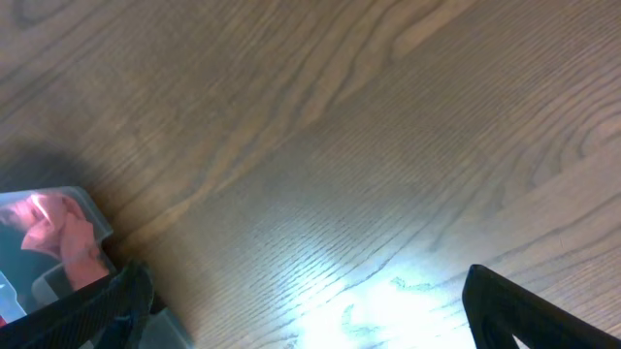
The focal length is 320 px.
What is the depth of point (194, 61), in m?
0.311
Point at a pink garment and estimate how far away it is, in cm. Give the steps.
Position in the image: (46, 214)
Endpoints: (41, 251), (85, 216)
Size in the image = sqrt((85 - 41)**2 + (251 - 216)**2) = 56 px
Actual size ~ 5.1 cm
Distance = focal length * actual size / size in the image = 320 * 5.1 / 56 = 29.1 cm
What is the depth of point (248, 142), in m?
0.319
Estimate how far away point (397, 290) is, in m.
0.331
